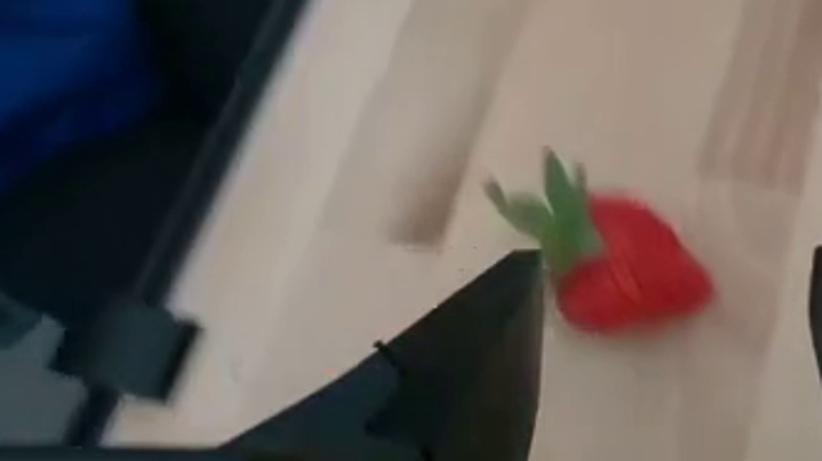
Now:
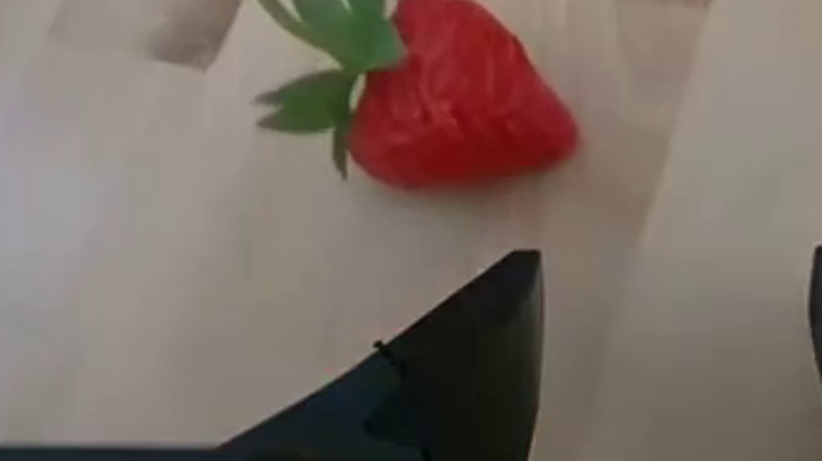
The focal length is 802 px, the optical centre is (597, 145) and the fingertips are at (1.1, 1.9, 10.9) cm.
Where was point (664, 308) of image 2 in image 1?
[785, 420]
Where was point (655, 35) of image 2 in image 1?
[763, 212]
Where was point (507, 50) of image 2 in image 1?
[661, 231]
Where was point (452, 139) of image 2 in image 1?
[625, 293]
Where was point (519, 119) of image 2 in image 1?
[670, 277]
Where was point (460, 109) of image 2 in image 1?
[630, 274]
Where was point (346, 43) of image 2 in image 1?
[554, 238]
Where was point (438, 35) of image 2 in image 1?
[615, 228]
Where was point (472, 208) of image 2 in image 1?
[642, 349]
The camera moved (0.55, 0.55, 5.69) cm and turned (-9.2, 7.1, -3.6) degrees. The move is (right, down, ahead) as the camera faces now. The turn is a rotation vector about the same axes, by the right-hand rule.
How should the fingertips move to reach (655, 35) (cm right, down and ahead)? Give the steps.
Match in image 1: (763, 212)
Lens distortion: small
Without the rotation = (763, 212) rotated by (9.2, -7.1, 3.6) degrees = (661, 90)
Parallax in y = 90 - 35 = 55 px
Pixels from centre = 90 - 145 = -55 px
Depth = (focal length * move down - pixels from centre * move ahead) / parallax = (802 * 0.55 - (-55) * 5.69) / 55 = (441.1 - (-312.95)) / 55 = 754.05 / 55 = 13.7 cm
Right of the camera = (x - centre x) * depth / focal length = (655 - 597) * 13.7 / 802 = 1.0 cm
Down from the camera = (y - centre y) * depth / focal length = (35 - 145) * 13.7 / 802 = -1.9 cm
From the fingertips = (right, down, depth) - fingertips = (1.0, -1.9, 13.7) - (1.1, 1.9, 10.9) = (-0.1, -3.8, 2.8) cm
If I closed now, would that point be between the fingertips? no
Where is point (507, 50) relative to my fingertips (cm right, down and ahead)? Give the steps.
Match in image 1: (661, 231)
Lens distortion: small
Without the rotation = (661, 231) rotated by (9.2, -7.1, 3.6) degrees = (560, 102)
Parallax in x = 560 - 507 = 53 px
Pixels from centre = 560 - 597 = -37 px
Depth = (focal length * move right - pixels from centre * move ahead) / parallax = (802 * 0.55 - (-37) * 5.69) / 53 = (441.1 - (-210.53)) / 53 = 651.63 / 53 = 12.3 cm
Right of the camera = (x - centre x) * depth / focal length = (507 - 597) * 12.3 / 802 = -1.4 cm
Down from the camera = (y - centre y) * depth / focal length = (50 - 145) * 12.3 / 802 = -1.5 cm
From the fingertips = (right, down, depth) - fingertips = (-1.4, -1.5, 12.3) - (1.1, 1.9, 10.9) = (-2.5, -3.4, 1.4) cm
If I closed now, would that point be between the fingertips? no
